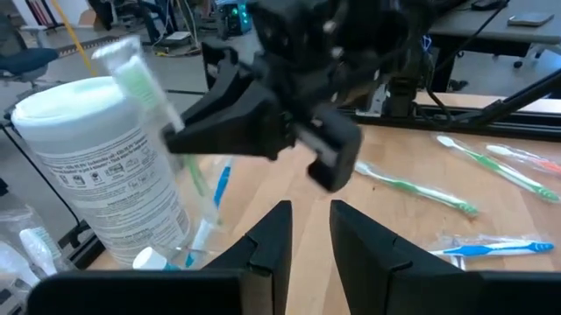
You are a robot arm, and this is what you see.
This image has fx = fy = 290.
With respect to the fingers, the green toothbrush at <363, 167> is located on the right.
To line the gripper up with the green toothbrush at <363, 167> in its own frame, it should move 4.7 in right and 4.5 in down.
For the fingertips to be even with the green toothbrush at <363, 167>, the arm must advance 13.3 in.
